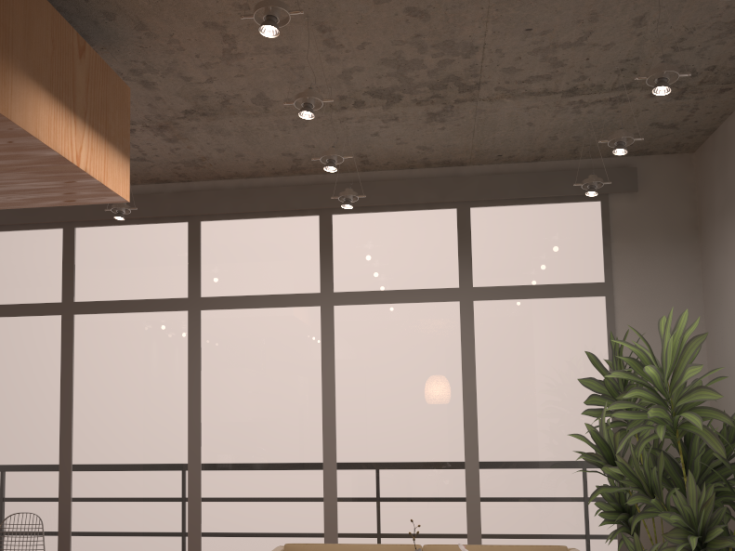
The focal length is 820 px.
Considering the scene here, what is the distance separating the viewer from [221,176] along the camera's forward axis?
6229mm

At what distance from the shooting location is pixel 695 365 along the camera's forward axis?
13.3ft

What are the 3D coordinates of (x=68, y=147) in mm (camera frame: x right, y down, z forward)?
(-1216, -521, 3314)

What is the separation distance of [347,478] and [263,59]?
305cm

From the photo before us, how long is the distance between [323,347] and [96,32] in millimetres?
2863

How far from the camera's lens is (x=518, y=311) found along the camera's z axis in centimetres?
596

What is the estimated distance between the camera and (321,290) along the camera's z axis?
240 inches

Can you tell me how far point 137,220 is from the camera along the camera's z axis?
6.33 metres

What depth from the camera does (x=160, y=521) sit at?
19.4ft

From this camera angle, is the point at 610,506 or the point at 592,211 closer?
the point at 610,506

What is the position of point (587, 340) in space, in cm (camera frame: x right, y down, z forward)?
(155, 46, 588)

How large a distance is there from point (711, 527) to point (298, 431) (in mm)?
2913

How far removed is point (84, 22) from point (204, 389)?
302cm

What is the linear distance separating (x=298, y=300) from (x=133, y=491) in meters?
1.90

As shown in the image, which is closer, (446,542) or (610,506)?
(610,506)

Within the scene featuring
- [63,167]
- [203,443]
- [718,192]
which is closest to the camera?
[63,167]

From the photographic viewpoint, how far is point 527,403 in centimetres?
584

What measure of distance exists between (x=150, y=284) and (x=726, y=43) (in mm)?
4142

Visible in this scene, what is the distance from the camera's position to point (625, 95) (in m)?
4.94

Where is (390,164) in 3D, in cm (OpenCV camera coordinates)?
(17, -80, 609)

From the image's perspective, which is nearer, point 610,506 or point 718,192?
point 610,506

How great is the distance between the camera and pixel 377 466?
5.85 meters

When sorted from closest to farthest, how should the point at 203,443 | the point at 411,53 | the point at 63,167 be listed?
the point at 63,167
the point at 411,53
the point at 203,443
